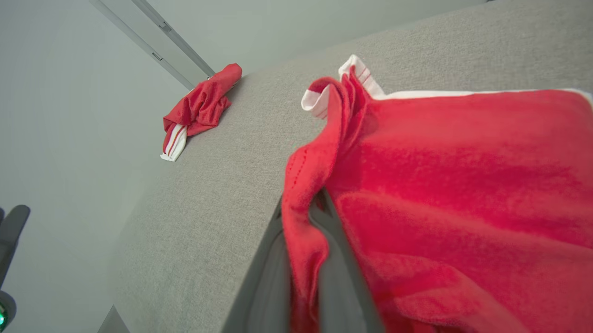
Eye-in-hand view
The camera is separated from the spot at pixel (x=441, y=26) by 226 millimeters.
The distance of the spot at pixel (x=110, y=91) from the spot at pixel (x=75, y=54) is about 127 millimeters.
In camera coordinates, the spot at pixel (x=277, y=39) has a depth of 664 millimeters.
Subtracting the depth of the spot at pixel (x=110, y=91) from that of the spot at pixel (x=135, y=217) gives -313 millimeters.
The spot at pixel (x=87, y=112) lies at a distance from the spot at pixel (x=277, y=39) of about 618 millimeters.
